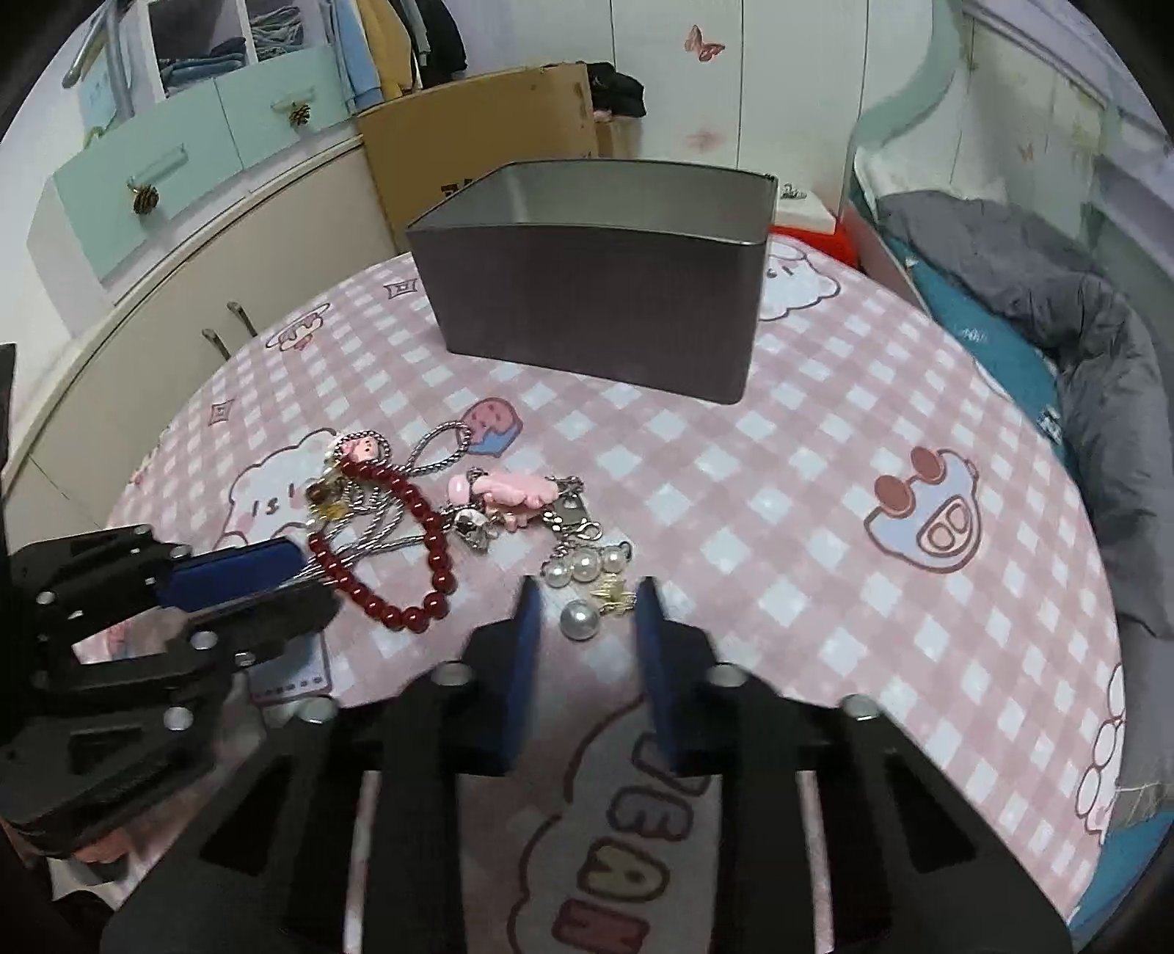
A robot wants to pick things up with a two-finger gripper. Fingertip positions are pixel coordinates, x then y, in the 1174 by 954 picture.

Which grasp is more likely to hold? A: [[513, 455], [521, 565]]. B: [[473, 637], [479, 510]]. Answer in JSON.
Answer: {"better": "A", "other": "finger_hits_object"}

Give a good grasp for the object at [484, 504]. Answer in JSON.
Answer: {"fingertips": [[470, 570], [525, 459]]}

